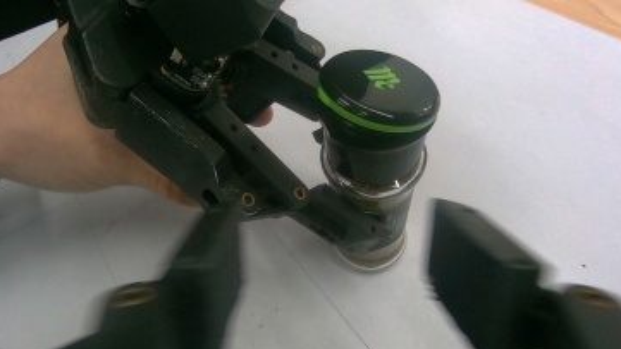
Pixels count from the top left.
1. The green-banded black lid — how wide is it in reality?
Roughly 3.8 centimeters.
